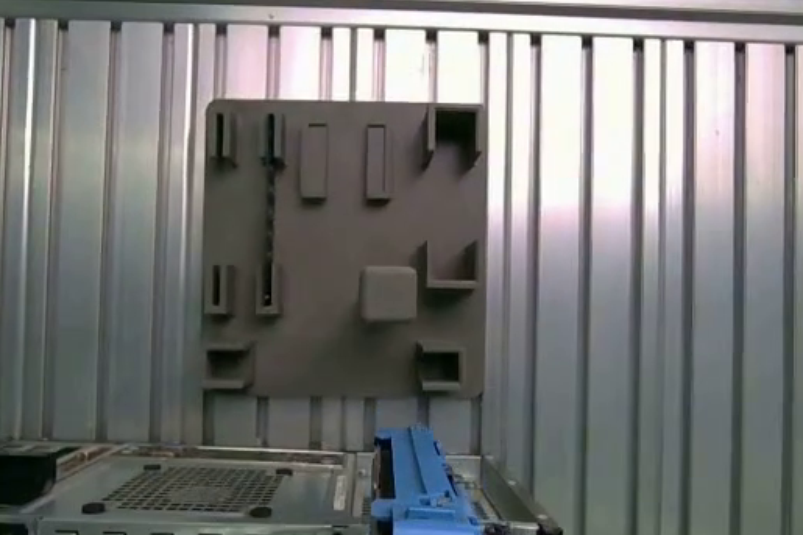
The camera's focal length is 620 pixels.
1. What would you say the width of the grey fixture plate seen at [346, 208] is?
20.0 cm
